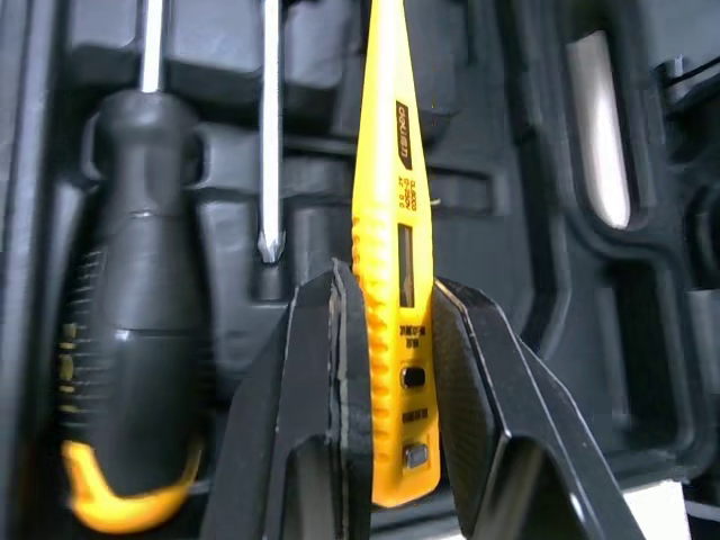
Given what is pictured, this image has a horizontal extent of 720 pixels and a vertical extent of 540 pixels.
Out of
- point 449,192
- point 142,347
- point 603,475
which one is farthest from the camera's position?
point 449,192

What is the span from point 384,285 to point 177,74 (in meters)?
0.064

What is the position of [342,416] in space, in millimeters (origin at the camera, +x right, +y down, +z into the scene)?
(-3, 20, 59)

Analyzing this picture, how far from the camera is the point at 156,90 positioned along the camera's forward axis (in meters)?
0.090

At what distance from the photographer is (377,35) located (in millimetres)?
108

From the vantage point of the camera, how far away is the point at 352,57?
10.7cm

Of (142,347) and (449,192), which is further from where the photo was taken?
(449,192)

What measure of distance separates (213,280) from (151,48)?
5.0 cm

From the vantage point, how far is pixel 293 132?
0.106 m

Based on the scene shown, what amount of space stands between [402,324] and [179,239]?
4.6 cm

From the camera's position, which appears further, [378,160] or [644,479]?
[644,479]

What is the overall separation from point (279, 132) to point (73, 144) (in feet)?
0.133

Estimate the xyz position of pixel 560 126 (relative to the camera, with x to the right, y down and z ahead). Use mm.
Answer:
(61, -44, 133)

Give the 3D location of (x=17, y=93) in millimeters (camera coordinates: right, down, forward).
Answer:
(-64, -33, 80)

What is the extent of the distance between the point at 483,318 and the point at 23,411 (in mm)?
78

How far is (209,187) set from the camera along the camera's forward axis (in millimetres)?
97

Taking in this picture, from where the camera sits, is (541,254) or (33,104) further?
(541,254)

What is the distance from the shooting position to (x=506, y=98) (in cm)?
13.8

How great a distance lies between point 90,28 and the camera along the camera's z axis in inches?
3.43

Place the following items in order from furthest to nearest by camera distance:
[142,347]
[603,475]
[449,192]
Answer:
[449,192]
[142,347]
[603,475]

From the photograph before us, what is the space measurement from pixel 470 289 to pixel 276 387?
0.143ft

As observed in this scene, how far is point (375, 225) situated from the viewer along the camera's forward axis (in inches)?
3.65

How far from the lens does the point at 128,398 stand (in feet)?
0.239
